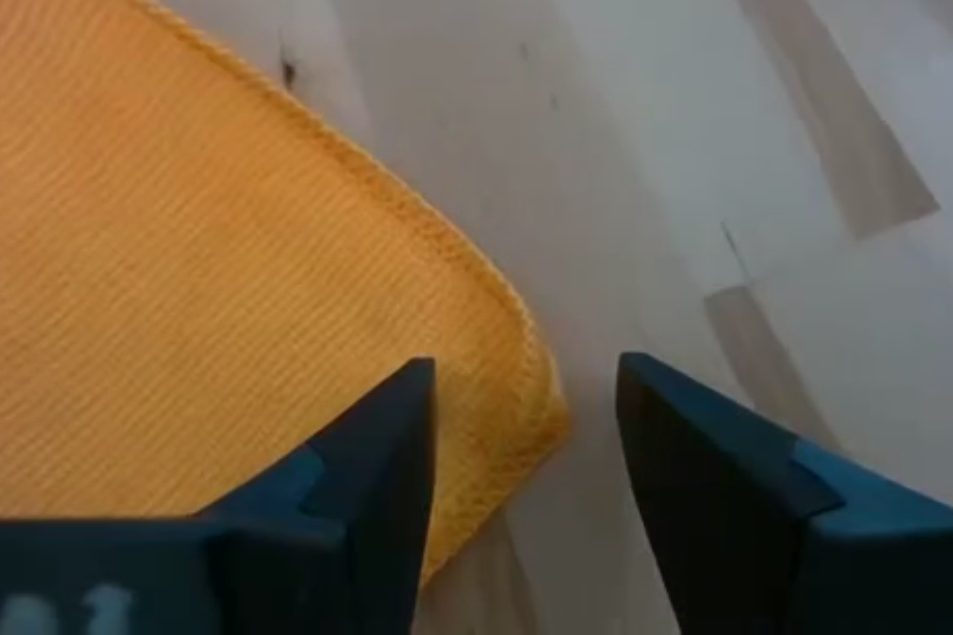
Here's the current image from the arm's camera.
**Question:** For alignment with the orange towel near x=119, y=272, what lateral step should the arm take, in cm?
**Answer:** Roughly 7.4cm to the left.

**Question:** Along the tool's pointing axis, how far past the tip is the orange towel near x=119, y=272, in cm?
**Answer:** About 2.1cm, forward only.

